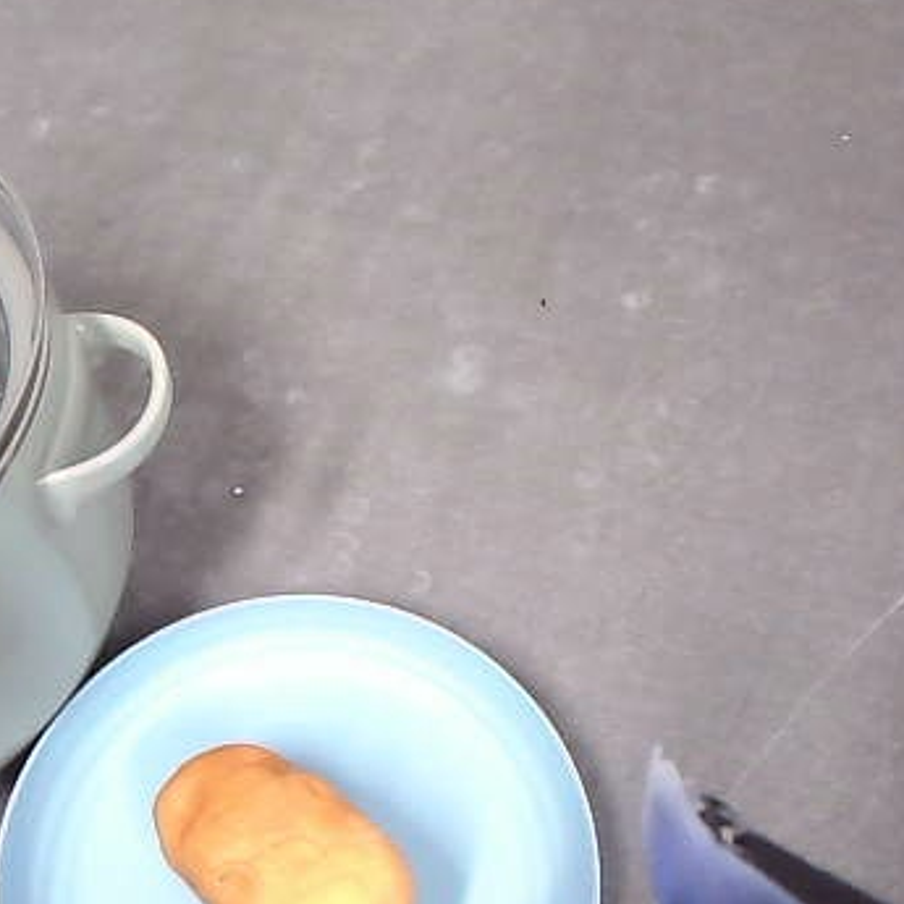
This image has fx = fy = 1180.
1. Tell me the sideways offset of the plate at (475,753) relative to the end effector. A rough figure will do. Write numbers in words.
Seven centimetres to the right
2. vertical gripper-frame offset to the potato? A rough figure will do. Write numbers in words.
Thirteen centimetres down
3. How much reach is still needed along the approach axis to get level with the plate? A rough figure will do. Write numbers in words.
Twenty-five centimetres
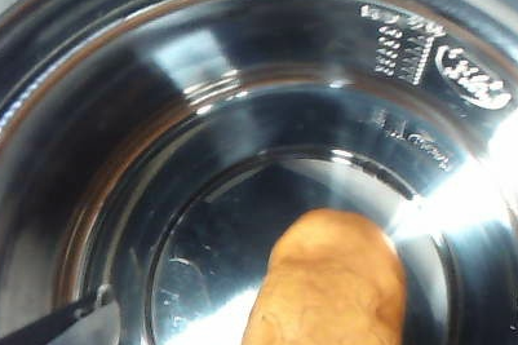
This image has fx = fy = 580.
4. vertical gripper-frame offset to the potato? A rough figure will do. Write numbers in words.
Four centimetres down
5. How much reach is still needed along the approach axis to get level with the potato? A rough figure will do. Write numbers in words.
Three centimetres
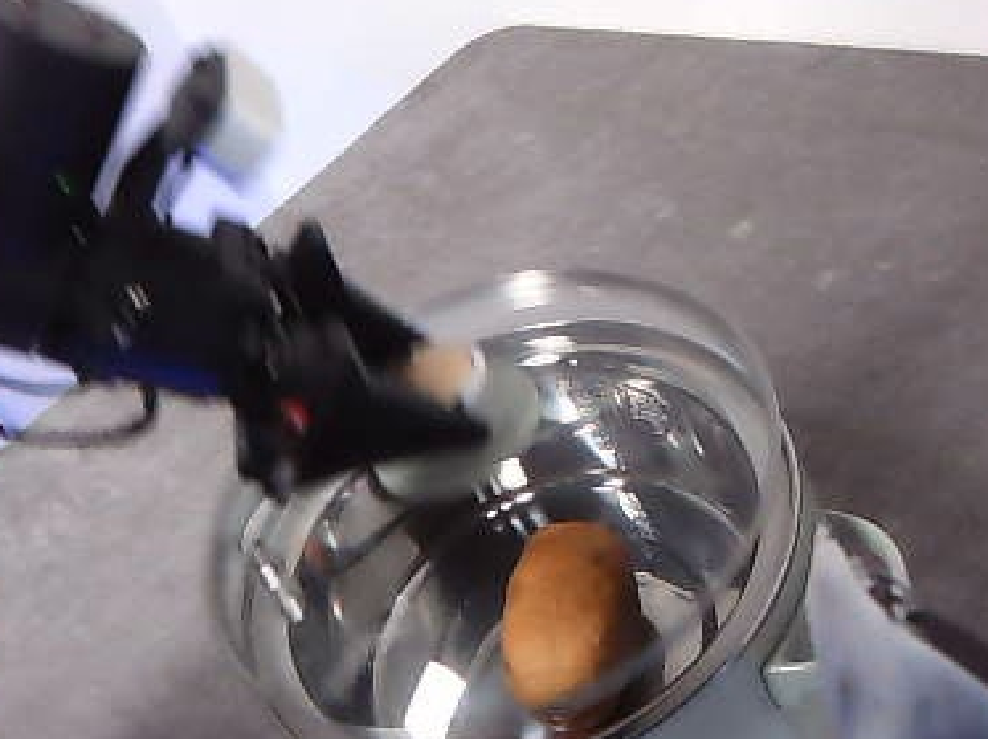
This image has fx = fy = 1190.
6. vertical gripper-frame offset to the potato? A rough figure will do. Write numbers in words.
Nineteen centimetres down
7. How much reach is still needed along the approach axis to get level with the potato? A rough figure will do. Write numbers in words.
Twenty-nine centimetres
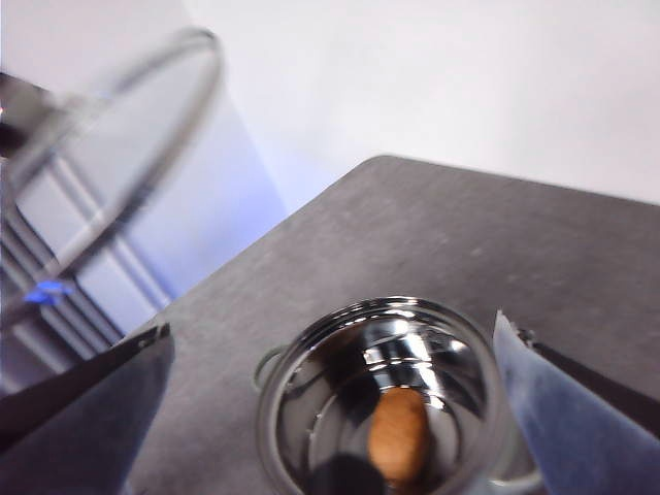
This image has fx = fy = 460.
8. vertical gripper-frame offset to the potato? A rough figure will do. Write numbers in words.
Twenty-four centimetres down
9. How much reach is still needed along the approach axis to get level with the potato? A rough figure will do. Write numbers in words.
Twenty-one centimetres
